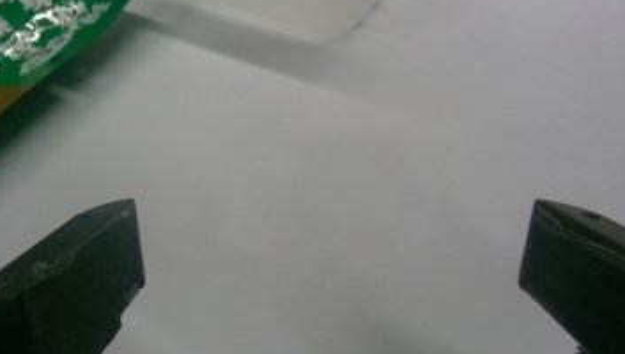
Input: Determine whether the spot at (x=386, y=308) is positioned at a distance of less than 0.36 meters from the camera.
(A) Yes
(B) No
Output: A
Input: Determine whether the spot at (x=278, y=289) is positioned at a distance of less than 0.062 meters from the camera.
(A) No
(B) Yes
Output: A
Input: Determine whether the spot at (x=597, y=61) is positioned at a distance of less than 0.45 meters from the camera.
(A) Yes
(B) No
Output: A
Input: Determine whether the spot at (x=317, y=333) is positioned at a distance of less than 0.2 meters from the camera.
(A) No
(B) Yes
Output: B
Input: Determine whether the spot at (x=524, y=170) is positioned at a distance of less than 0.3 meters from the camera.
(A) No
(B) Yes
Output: B
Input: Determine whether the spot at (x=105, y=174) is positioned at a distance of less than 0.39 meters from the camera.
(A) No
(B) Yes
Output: B
